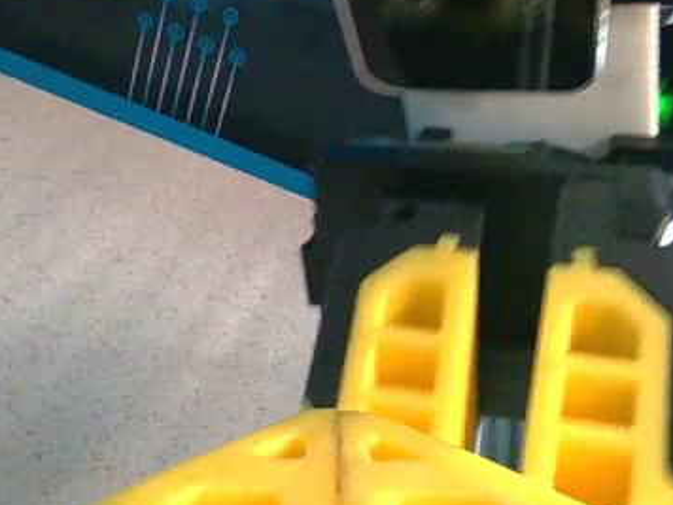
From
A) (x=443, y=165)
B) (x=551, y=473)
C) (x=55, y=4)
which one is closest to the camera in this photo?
(x=551, y=473)

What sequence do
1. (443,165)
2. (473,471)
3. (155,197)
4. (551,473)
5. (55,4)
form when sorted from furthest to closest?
(55,4), (155,197), (443,165), (551,473), (473,471)

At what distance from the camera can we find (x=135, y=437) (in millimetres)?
450

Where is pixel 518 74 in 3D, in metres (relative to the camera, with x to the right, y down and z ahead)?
(0.032, -0.031, 0.127)

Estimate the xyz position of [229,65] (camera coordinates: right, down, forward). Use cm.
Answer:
(-11.4, -20.0, 77.0)

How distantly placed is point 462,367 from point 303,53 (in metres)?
0.66

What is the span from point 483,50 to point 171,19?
0.70 m

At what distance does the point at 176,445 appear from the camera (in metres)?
0.46

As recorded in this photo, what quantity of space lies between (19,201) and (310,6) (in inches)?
13.11

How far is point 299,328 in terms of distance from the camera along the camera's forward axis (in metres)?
0.58

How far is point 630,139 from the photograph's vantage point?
0.15m

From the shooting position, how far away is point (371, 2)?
119mm

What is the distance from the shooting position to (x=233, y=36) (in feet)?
2.47

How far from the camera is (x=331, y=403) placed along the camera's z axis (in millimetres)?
122

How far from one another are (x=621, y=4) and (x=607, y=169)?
33mm

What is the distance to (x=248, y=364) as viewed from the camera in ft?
1.74

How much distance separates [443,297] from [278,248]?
534 mm

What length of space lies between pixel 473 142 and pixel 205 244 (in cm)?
48.6

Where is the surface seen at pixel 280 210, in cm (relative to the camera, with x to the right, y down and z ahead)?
(-5.4, -4.1, 71.0)

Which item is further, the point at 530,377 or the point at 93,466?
the point at 93,466

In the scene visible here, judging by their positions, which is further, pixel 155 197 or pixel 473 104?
pixel 155 197

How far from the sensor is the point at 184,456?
0.45m

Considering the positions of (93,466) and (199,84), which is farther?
(199,84)
